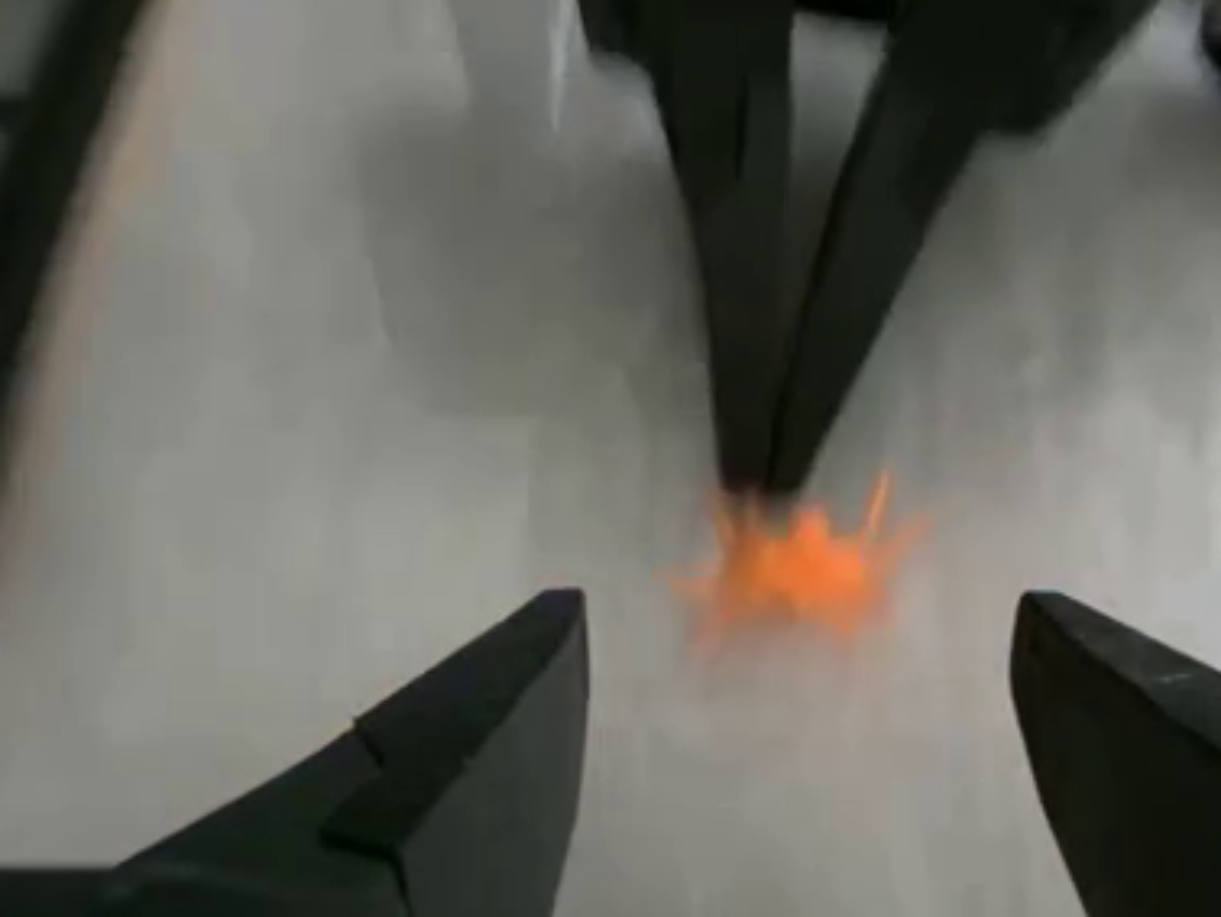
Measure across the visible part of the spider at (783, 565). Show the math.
Actual span ≈ 3.1 cm
Opposite edges: (677, 580), (905, 548)
Span in pixels = √((905 - 677)² + (580 - 548)²) = 230 px
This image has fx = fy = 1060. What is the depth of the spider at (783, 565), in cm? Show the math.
Distance from the camera = focal length × actual span / span in pixels = 1060 × 3.1 / 230 = 14.3 cm
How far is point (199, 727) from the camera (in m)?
0.132
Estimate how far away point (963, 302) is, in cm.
16.4
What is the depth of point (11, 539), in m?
0.145
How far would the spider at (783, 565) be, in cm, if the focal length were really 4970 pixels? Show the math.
Distance from the camera = focal length × actual span / span in pixels = 4970 × 3.1 / 230 = 67.0 cm
